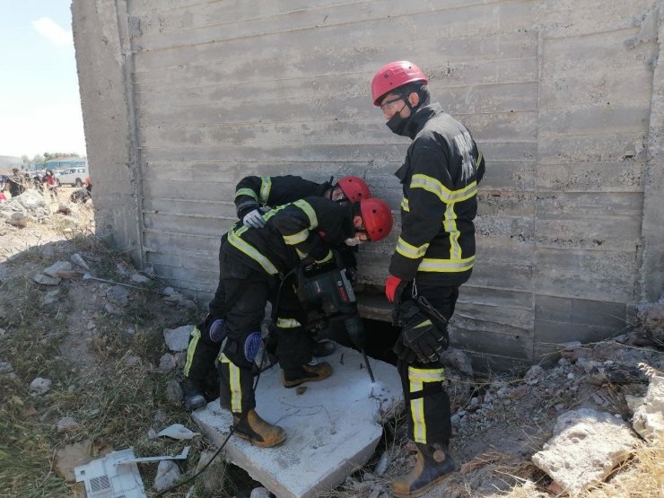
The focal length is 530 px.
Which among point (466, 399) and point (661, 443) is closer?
point (661, 443)

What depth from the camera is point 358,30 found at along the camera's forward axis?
12.9 ft

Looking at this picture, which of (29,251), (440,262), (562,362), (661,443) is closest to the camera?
(661,443)

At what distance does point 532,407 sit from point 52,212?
7694 mm

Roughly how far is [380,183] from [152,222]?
8.91 feet

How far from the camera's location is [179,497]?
3.36 metres

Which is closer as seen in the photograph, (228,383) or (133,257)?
(228,383)

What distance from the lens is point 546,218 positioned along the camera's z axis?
3439 millimetres

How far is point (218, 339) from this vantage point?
13.2 ft

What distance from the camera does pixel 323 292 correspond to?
3559 mm

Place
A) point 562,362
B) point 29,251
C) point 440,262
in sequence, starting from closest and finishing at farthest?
point 440,262 → point 562,362 → point 29,251

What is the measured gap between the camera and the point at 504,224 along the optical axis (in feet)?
11.8

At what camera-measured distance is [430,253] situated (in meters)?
2.83

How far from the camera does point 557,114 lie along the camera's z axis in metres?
3.29

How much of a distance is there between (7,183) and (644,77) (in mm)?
16719

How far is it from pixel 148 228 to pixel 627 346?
446cm

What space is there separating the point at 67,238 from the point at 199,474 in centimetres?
362

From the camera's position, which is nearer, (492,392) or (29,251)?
(492,392)

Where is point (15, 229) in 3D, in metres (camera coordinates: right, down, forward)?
(-3.79, -0.24, 6.33)

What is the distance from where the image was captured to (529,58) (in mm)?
3328

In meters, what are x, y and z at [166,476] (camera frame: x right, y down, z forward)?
(-1.09, 1.49, 3.46)

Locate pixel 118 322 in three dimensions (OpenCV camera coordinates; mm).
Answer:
(-1895, 654, 4695)

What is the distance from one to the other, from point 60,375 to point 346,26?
11.5 ft
